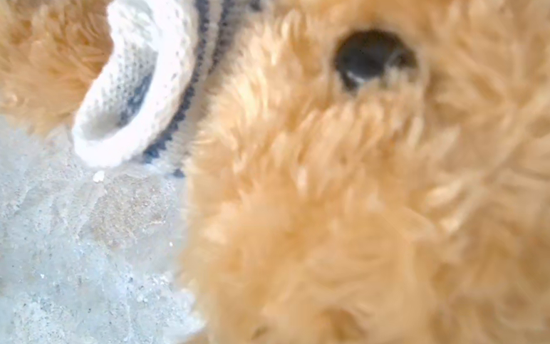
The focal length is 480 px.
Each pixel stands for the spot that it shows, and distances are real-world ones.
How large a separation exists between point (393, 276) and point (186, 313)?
18.8 cm

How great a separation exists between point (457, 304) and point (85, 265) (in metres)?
0.25

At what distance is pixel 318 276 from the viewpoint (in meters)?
0.07

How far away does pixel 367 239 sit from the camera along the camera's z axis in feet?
0.22

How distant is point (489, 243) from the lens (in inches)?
2.57

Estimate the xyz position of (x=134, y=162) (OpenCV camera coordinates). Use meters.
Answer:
(-0.035, -0.003, 0.117)

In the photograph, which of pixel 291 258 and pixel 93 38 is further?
pixel 93 38

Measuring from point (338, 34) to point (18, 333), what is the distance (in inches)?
11.60

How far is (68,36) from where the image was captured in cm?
13.3

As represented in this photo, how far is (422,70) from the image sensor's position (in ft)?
0.23

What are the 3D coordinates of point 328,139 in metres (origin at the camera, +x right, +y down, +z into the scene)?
(0.007, -0.005, 0.070)

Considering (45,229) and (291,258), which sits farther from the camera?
(45,229)

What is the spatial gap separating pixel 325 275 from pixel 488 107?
1.20 inches

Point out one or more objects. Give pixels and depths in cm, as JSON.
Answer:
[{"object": "blue-and-white striped shirt", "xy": [175, 28], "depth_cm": 10.3}]

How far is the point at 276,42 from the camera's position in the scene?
0.246 ft

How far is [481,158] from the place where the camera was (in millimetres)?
66

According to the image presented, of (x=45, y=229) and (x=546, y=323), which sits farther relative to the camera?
(x=45, y=229)

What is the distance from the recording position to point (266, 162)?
0.07 meters
